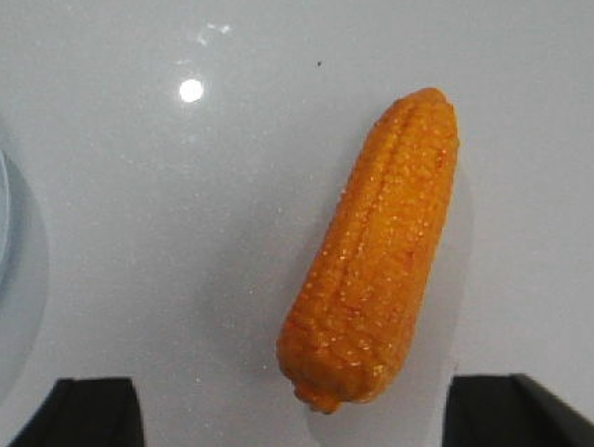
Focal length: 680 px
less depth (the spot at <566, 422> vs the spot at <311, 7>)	spot at <566, 422>
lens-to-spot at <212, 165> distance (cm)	31.2
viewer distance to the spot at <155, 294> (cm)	29.4
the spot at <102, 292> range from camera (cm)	29.5
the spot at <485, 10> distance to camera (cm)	33.1
